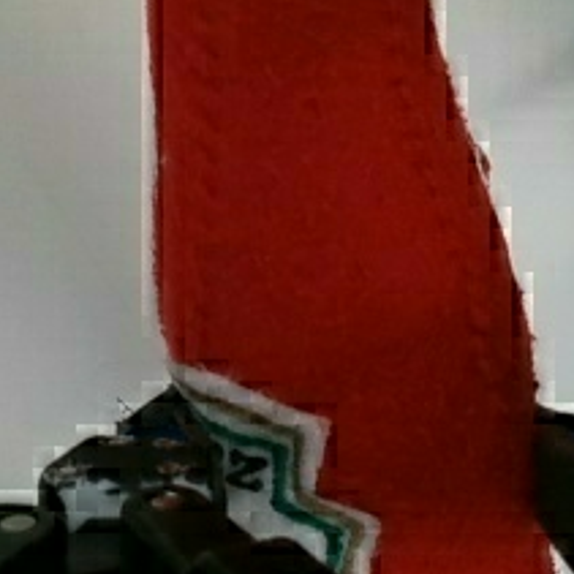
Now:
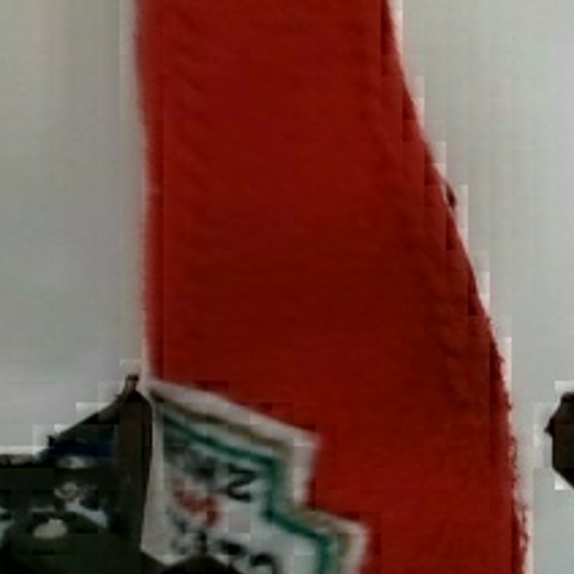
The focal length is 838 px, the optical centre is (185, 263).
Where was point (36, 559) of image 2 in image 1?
on the gripper
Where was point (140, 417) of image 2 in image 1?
on the gripper
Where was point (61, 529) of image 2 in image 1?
on the gripper
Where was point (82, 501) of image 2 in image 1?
on the gripper
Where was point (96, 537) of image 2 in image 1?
on the gripper
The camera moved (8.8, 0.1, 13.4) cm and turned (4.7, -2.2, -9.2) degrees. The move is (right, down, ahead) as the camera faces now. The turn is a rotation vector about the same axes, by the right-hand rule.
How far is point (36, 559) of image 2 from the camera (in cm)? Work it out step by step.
In image 1: it moves with the camera, so can't triangulate
Depth ≈ 9.7 cm
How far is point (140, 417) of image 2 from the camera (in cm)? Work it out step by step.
In image 1: it moves with the camera, so can't triangulate
Depth ≈ 14.3 cm
